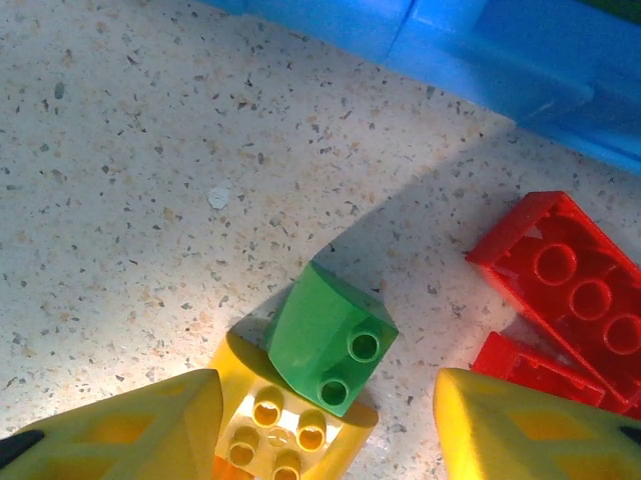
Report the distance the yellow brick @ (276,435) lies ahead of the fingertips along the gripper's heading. 0.6 in.
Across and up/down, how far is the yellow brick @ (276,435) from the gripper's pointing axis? 0.6 in left and 1.5 in down.
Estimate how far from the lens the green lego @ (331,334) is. 4.4 in.
